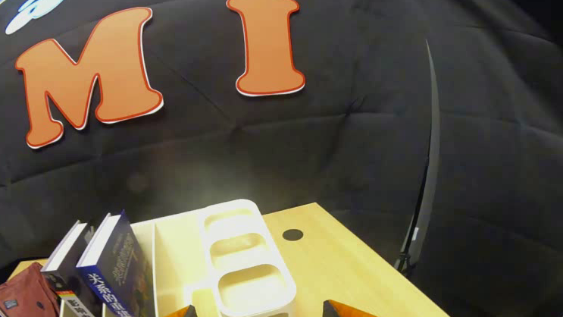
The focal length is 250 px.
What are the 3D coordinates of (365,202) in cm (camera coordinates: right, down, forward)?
(27.5, 15.1, 74.1)

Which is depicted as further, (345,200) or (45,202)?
(345,200)

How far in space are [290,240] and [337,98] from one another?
0.42 meters

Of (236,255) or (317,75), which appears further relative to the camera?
(317,75)

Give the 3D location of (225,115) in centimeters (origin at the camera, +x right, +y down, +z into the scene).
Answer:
(-11.8, -10.9, 51.5)

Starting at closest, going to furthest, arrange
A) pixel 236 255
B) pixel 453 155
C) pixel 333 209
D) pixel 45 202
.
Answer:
pixel 236 255, pixel 45 202, pixel 453 155, pixel 333 209

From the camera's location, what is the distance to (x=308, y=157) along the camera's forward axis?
645 millimetres

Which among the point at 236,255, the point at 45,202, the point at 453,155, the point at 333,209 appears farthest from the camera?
the point at 333,209

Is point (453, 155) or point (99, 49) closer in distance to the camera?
point (99, 49)

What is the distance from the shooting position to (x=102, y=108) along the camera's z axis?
0.39 metres

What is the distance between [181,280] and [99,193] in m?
0.31

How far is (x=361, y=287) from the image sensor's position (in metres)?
0.38

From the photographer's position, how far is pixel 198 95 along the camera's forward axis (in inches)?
18.69

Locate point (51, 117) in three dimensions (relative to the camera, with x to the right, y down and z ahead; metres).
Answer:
(-0.479, -0.137, 0.343)

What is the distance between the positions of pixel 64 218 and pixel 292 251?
0.61 meters

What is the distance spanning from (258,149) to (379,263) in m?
0.40

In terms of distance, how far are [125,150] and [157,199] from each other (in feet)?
0.53

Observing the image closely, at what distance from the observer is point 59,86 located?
1.083ft

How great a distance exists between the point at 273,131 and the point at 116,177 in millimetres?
391

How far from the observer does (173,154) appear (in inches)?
19.67

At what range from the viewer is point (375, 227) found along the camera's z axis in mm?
770

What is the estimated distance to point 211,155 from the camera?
53.9 centimetres

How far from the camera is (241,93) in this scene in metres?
0.51
